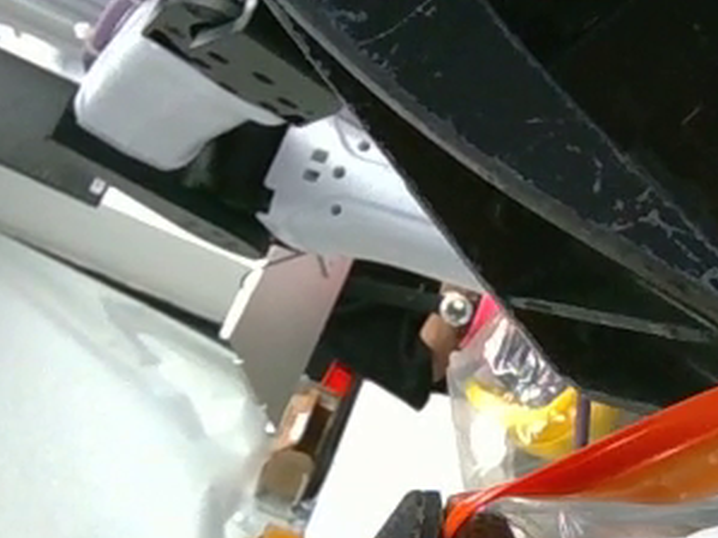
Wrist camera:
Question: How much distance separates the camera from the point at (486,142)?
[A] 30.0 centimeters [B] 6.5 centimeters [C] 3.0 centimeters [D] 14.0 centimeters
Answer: D

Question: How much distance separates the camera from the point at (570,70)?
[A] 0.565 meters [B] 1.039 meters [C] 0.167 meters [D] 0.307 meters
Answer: C

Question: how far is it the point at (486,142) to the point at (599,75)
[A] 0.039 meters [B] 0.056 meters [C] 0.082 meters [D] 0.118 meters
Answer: A

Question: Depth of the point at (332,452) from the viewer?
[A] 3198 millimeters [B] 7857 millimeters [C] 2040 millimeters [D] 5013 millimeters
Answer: A

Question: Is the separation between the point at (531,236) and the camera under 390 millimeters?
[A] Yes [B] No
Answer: A

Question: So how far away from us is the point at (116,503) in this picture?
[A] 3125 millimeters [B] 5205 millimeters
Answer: A

